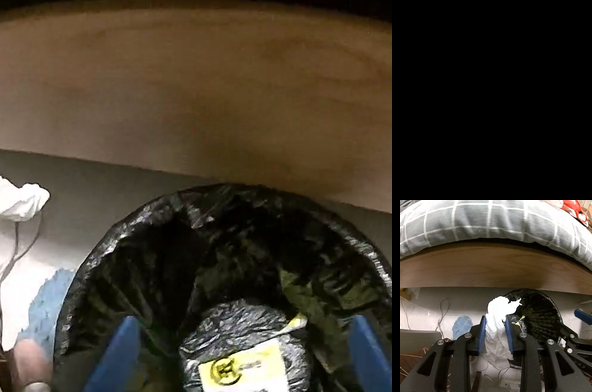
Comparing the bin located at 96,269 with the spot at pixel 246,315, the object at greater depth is the spot at pixel 246,315.
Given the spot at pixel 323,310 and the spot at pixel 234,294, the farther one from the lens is the spot at pixel 234,294.
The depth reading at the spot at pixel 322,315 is 14.3 in.
